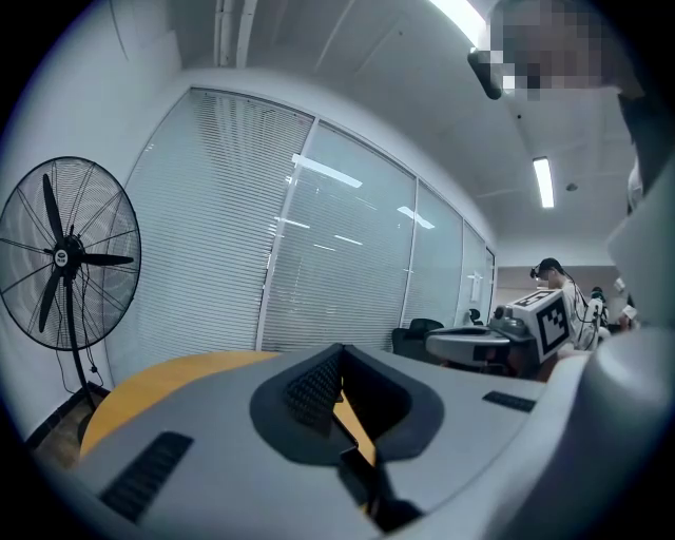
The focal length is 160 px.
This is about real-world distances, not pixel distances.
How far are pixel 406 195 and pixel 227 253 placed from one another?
4.894 feet

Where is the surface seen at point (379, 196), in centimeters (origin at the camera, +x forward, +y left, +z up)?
(119.7, -32.1, 58.8)

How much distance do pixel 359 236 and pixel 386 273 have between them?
37.2cm

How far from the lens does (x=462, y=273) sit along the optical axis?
1846 mm

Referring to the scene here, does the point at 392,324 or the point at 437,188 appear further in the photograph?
the point at 437,188

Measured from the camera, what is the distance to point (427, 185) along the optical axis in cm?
148.1

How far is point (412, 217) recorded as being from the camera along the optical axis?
4.505ft

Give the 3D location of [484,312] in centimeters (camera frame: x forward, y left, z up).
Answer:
(244.4, -286.8, -85.5)

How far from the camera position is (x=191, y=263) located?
2.201 ft

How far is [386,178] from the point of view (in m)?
1.239

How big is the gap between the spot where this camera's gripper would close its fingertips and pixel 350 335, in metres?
1.078

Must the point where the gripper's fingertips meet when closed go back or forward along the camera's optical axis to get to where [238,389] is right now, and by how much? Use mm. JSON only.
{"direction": "back", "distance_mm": 57}

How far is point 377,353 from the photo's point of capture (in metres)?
0.096

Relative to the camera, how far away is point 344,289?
3.510 ft

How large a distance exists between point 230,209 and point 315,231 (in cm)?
51.9

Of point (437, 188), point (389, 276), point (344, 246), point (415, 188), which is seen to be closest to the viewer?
point (344, 246)

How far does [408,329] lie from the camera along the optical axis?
1.173 meters

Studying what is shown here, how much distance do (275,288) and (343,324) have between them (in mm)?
516

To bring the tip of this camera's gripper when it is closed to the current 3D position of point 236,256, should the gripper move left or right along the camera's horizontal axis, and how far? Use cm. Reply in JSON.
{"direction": "left", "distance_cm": 56.8}

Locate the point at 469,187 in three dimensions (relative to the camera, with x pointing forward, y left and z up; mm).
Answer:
(2053, -2190, 1386)

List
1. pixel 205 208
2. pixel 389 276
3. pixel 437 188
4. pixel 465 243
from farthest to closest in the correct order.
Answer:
pixel 465 243, pixel 437 188, pixel 389 276, pixel 205 208

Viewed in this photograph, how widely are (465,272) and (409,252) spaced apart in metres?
1.281

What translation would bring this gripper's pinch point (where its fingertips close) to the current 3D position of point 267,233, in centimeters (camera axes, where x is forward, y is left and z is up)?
(74.3, 41.9, 25.9)

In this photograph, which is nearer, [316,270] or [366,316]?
[316,270]

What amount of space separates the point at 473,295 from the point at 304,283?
8.412 feet

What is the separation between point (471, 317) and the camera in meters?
1.882
